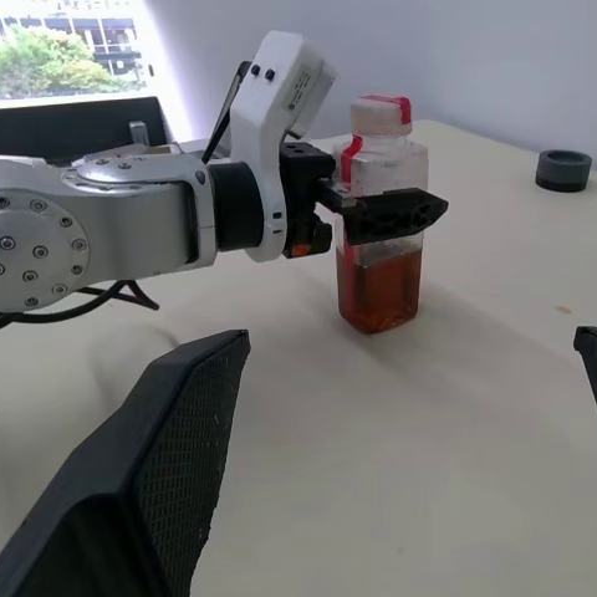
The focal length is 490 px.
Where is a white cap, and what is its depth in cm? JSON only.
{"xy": [377, 115], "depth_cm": 28.3}
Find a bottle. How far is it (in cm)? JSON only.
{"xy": [377, 273], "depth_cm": 33.3}
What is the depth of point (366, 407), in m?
0.302
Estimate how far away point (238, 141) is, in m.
0.259
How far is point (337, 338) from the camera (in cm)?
35.9
